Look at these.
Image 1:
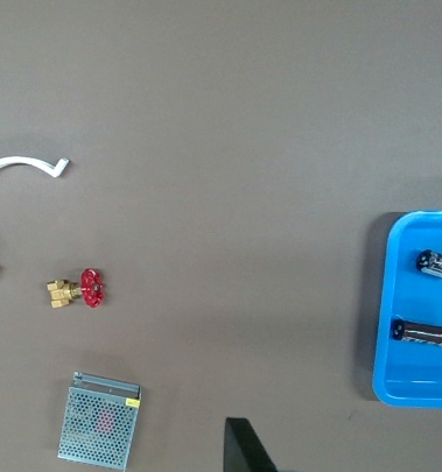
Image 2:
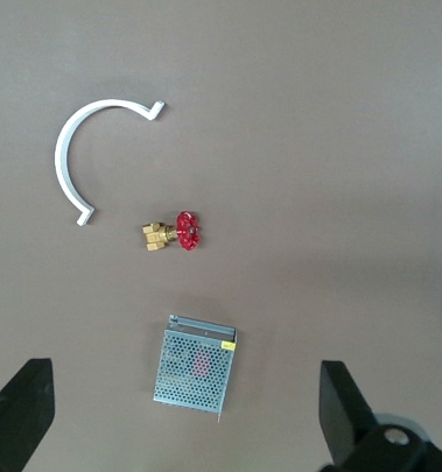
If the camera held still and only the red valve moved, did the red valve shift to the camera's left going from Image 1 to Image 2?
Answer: No
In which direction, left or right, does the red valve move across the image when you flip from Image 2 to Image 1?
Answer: Left
